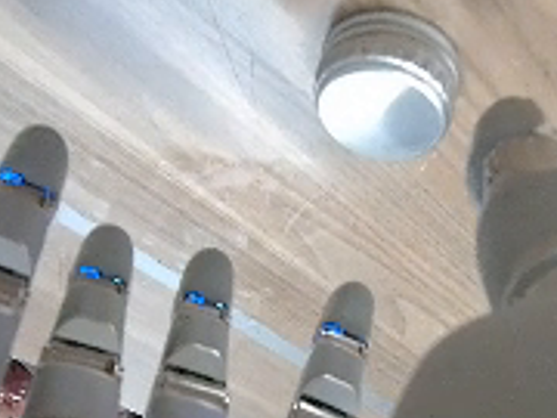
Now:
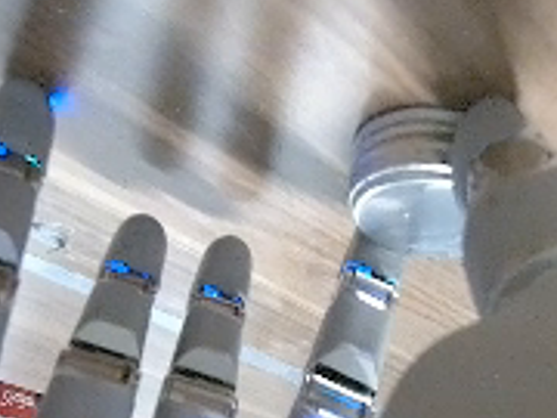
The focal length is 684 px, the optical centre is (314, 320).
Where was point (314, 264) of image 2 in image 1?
[280, 197]
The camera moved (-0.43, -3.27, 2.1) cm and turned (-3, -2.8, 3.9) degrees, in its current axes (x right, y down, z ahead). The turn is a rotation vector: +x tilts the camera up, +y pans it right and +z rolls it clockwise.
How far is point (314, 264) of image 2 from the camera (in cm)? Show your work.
Same point in image 1: (280, 197)
Lens distortion: small, but non-square pixels can throw off triangulation
Depth: about 19.3 cm
